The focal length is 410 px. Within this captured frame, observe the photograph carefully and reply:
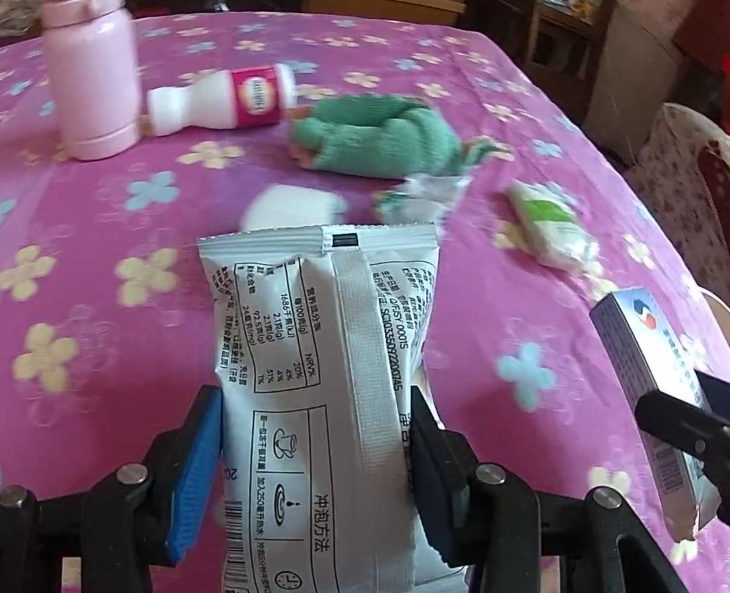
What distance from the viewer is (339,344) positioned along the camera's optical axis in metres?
0.110

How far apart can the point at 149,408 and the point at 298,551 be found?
0.345 feet

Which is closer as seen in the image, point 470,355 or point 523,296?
point 470,355

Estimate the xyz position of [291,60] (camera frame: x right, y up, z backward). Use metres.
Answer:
(-0.075, 0.267, -0.406)

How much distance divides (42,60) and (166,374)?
52.9 centimetres

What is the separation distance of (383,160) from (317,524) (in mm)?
226

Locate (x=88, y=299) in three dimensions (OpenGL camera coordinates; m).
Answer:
(-0.143, -0.002, -0.181)

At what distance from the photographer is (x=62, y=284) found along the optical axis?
7.16 inches

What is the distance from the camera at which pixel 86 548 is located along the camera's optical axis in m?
0.046

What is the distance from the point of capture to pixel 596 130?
4.703ft

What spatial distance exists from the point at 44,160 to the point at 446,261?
1.018 feet

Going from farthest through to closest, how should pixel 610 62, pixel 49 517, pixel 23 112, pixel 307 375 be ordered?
pixel 610 62 > pixel 23 112 > pixel 307 375 > pixel 49 517

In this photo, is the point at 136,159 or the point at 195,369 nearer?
the point at 195,369

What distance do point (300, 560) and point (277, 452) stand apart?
2.9 centimetres

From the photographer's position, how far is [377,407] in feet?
0.338

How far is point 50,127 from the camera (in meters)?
0.267

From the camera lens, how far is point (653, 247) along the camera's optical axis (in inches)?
12.83

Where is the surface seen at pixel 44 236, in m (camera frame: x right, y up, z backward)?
(-0.196, 0.037, -0.198)

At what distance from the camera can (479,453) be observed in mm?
178

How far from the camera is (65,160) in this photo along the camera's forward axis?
243 mm

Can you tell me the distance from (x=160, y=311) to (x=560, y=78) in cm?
151.5

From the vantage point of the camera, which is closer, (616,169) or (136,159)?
(136,159)

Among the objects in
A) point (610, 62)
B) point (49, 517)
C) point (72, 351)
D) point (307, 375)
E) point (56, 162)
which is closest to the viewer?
point (49, 517)
